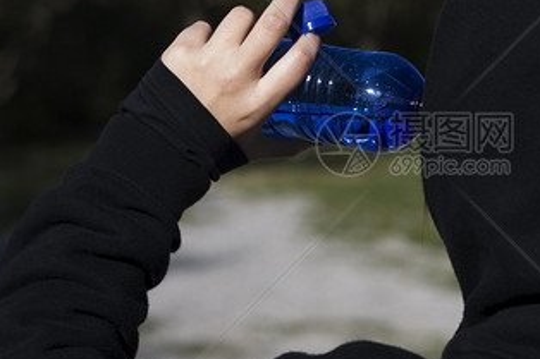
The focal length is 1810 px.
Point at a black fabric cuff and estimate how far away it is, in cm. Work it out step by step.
Position in the image: (165, 143)
Endpoints: (124, 100), (208, 188)
Size in pixels = √((208 - 124)² + (188 - 100)²) = 122 px
True size ≈ 7.8 cm
Depth = focal length × true size / size in pixels = 1810 × 7.8 / 122 = 115.7 cm
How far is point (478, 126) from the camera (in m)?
1.14
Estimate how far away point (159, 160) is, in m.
1.16
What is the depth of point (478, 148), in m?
1.13
